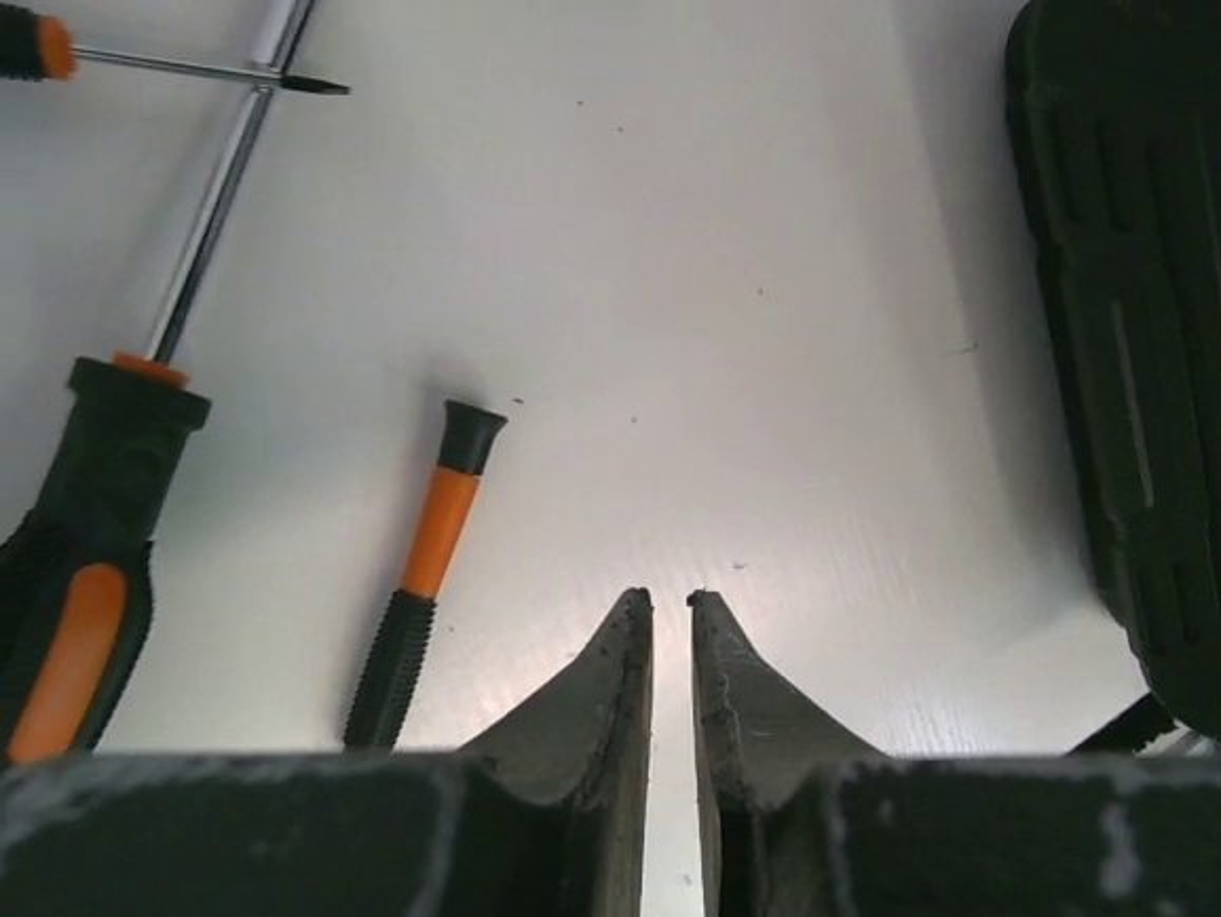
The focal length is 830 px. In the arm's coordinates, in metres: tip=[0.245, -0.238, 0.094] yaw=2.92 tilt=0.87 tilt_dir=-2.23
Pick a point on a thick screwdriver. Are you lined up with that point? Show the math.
Thick screwdriver: pixel (96, 571)
Where the gripper would land, going straight down: (532, 547)
Gap right in the image ≈ -0.094 m
Gap up in the image ≈ 0.005 m, ignoring height (the point only appears below the landing spot because of the viewpoint)
Image right, in the arm's axes = (cos(yaw), sin(yaw)) = (cos(2.92), sin(2.92)) = (-0.976, 0.220)
Image up, in the arm's axes = (-sin(yaw), cos(yaw)) = (-0.220, -0.976)
Move = gap right × image right + gap up × image up = -0.094 × (-0.976, 0.220) + 0.005 × (-0.220, -0.976) = (0.091, -0.026) m
New position = tip + move = (0.245, -0.238) + (0.091, -0.026) = (0.336, -0.264) m
Distance to move = √(0.091² + (-0.026)²) = 0.095 m
Lined up (within 0.02 m)? 0.095 ≥ 0.02, so no
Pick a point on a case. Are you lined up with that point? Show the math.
Case: pixel (1205, 381)
Where the gripper would land, going straight down: (532, 547)
Gap right in the image ≈ 0.259 m
Gap up in the image ≈ 0.048 m
Image right, in the arm's axes = (cos(yaw), sin(yaw)) = (cos(2.92), sin(2.92)) = (-0.976, 0.220)
Image up, in the arm's axes = (-sin(yaw), cos(yaw)) = (-0.220, -0.976)
Move = gap right × image right + gap up × image up = 0.259 × (-0.976, 0.220) + 0.048 × (-0.220, -0.976) = (-0.263, 0.010) m
New position = tip + move = (0.245, -0.238) + (-0.263, 0.010) = (-0.018, -0.228) m
Distance to move = √((-0.263)² + 0.010²) = 0.263 m
Lined up (within 0.02 m)? 0.263 ≥ 0.02, so no
